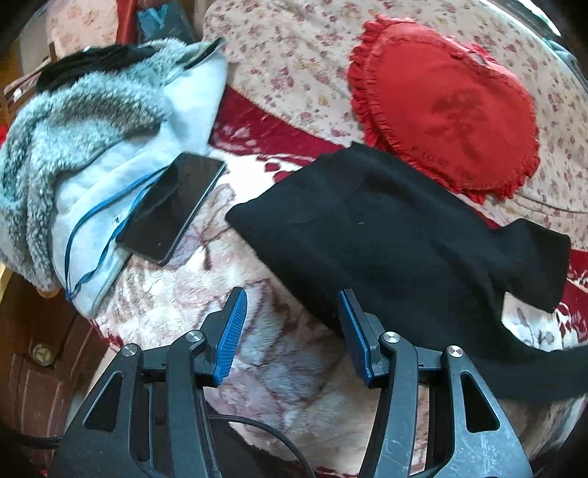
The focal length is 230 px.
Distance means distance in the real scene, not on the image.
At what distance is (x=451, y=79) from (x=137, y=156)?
0.485 m

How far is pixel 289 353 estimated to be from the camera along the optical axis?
156 mm

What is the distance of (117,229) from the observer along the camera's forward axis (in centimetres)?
19.9

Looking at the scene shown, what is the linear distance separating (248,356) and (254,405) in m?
0.043

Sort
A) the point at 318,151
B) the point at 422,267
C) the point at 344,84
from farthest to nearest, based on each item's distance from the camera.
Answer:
the point at 344,84
the point at 318,151
the point at 422,267

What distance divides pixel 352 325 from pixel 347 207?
0.147 meters

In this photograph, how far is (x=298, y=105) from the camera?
44.5cm

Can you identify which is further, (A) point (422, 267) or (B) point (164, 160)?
(B) point (164, 160)

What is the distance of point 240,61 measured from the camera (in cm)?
44.8

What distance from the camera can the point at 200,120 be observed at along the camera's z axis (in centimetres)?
28.6

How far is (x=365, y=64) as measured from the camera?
0.305 metres

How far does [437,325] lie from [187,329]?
207 millimetres

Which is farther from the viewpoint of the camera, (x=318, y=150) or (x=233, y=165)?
(x=318, y=150)

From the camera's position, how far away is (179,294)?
0.596 feet

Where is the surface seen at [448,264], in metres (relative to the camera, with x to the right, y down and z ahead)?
(0.143, 0.022, 0.169)

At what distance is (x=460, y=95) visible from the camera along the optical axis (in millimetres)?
234

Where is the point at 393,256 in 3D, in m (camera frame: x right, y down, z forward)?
(0.085, 0.013, 0.176)

